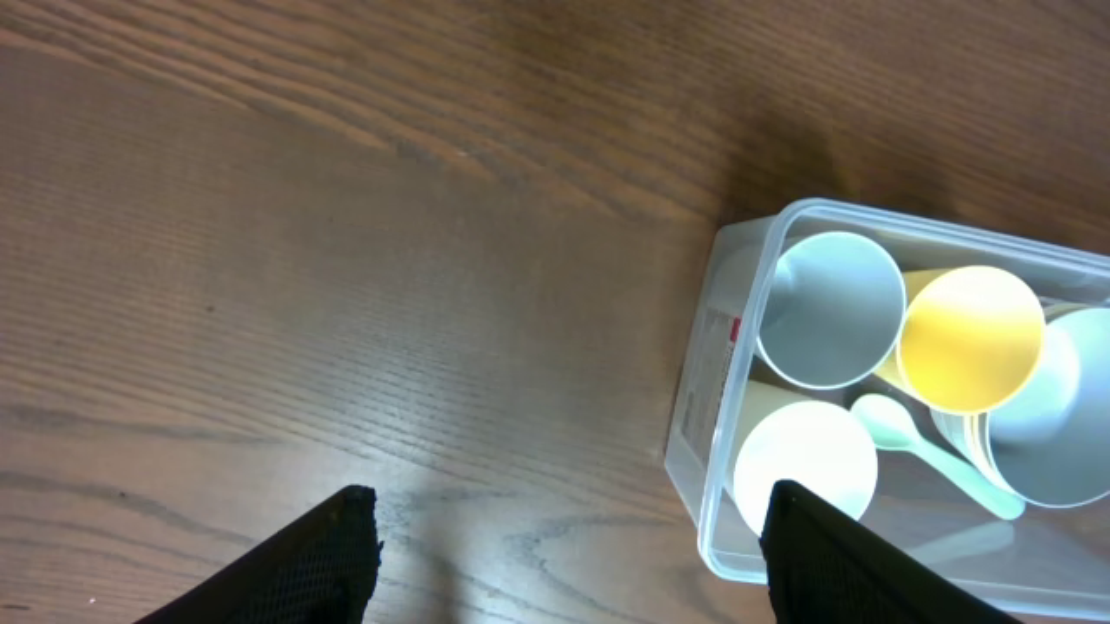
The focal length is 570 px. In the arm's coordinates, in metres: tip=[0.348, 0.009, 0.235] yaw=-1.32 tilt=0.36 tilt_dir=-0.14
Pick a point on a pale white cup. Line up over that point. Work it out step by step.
Pale white cup: pixel (803, 441)
Where the gripper would land: (499, 318)
Offset right in the picture ≈ 0.145 m
Offset up in the picture ≈ -0.050 m
Picture right, in the arm's axes = (cos(yaw), sin(yaw)) = (cos(-1.32), sin(-1.32)) = (0.248, -0.969)
Picture up, in the arm's axes = (-sin(yaw), cos(yaw)) = (0.969, 0.248)
Move = offset right × picture right + offset up × picture up = 0.145 × (0.248, -0.969) + (-0.050) × (0.969, 0.248) = (-0.012, -0.153) m
New position = tip + move = (0.348, 0.009) + (-0.012, -0.153) = (0.336, -0.144) m
Distance to move = √((-0.012)² + (-0.153)²) = 0.153 m
Lined up before the move (within 0.02 m)? 0.153 ≥ 0.02, so no
